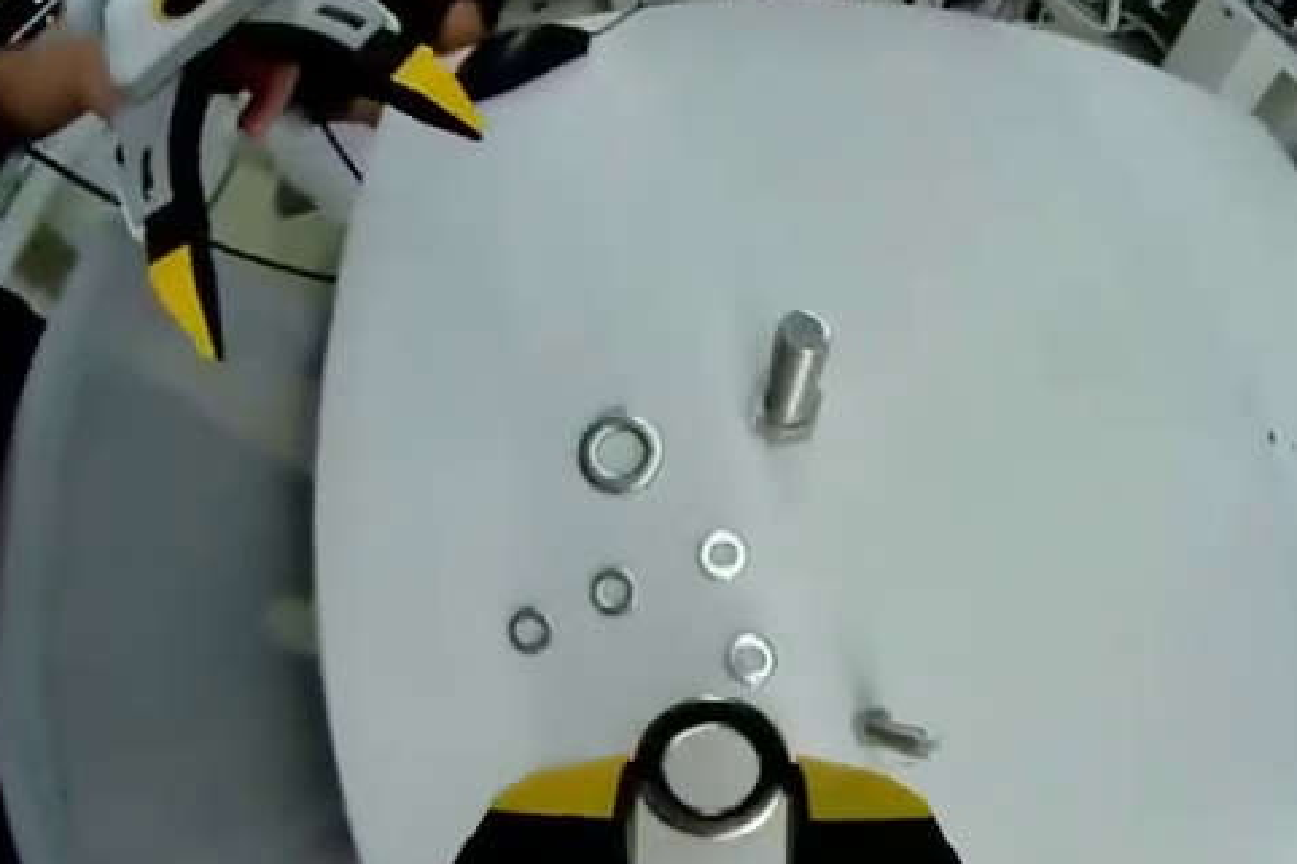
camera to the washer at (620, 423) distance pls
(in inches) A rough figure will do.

10

